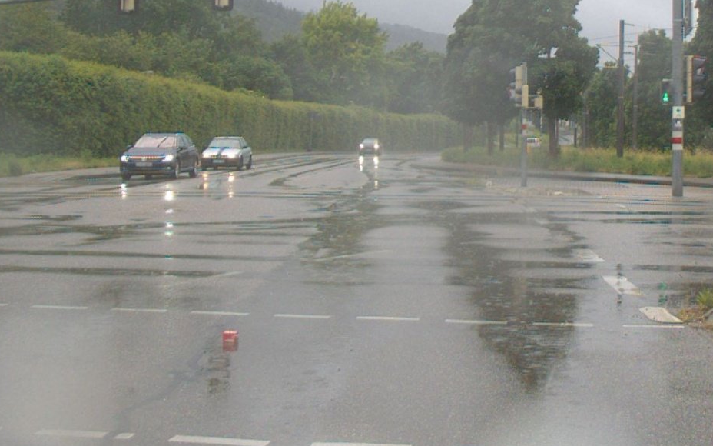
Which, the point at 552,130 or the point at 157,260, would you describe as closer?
the point at 157,260

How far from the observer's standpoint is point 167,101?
206 feet

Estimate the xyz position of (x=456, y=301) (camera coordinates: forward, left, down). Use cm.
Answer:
(1112, -90, 66)

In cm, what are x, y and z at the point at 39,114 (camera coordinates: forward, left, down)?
(4972, 1245, -411)

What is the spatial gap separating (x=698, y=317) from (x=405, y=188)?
23206 millimetres

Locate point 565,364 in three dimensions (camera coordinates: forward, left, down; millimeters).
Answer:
(8109, -1368, 878)

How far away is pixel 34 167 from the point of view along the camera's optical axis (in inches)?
1701

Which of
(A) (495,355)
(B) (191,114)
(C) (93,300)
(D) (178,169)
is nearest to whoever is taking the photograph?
(A) (495,355)

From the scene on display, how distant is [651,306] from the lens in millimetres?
10581

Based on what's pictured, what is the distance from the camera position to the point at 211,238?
17305mm

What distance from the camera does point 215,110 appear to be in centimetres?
7617

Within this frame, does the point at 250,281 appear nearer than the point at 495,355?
No

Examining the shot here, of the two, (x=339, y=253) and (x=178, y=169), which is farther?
(x=178, y=169)

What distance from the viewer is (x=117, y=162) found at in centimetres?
5009

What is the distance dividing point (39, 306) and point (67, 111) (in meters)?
41.8

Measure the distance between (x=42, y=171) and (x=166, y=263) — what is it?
30.5 m

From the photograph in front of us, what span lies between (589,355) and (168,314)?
3.64 metres

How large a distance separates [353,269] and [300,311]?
344 centimetres

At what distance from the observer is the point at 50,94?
50.0m

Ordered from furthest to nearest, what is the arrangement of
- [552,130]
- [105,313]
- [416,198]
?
[552,130] > [416,198] > [105,313]

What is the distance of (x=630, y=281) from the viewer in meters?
12.5

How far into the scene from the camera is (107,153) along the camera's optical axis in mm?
54997

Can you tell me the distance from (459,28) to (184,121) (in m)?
15.9
